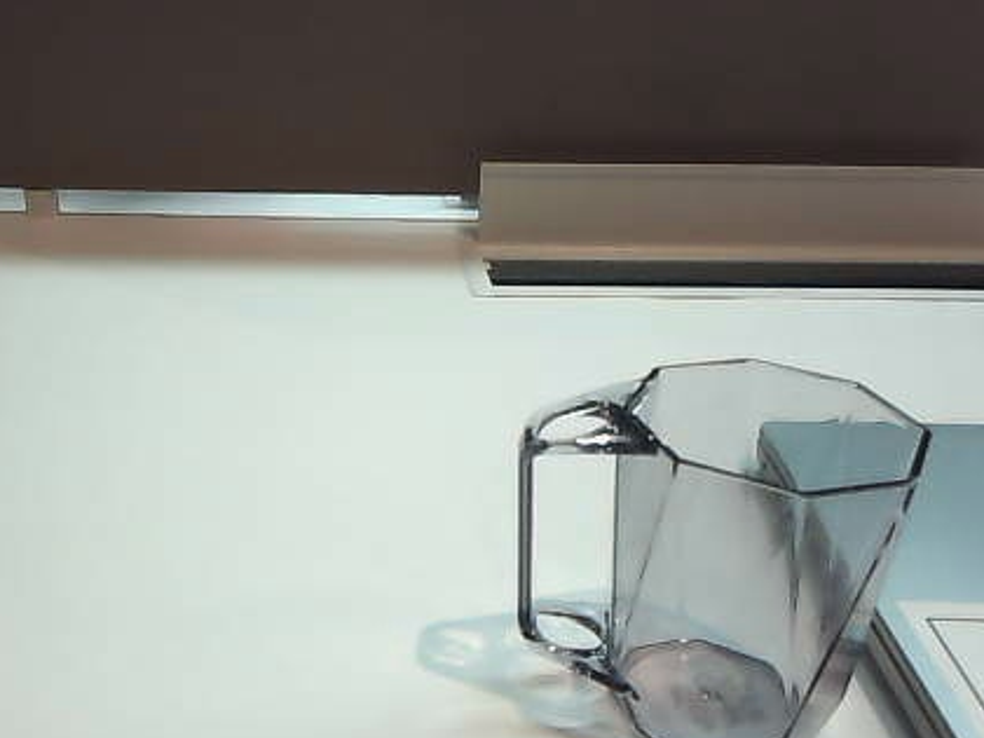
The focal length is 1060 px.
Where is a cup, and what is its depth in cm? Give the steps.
Position in the image: (713, 652)
Endpoints: (633, 720), (751, 362)
Span in pixels = √((751 − 633)² + (720 − 362)²) = 377 px
Real span ≈ 11.5 cm
Distance from the camera = focal length × real span / span in pixels = 1060 × 11.5 / 377 = 32.3 cm
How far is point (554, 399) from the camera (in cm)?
53.1
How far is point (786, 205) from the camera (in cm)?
74.3
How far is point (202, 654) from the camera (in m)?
0.358
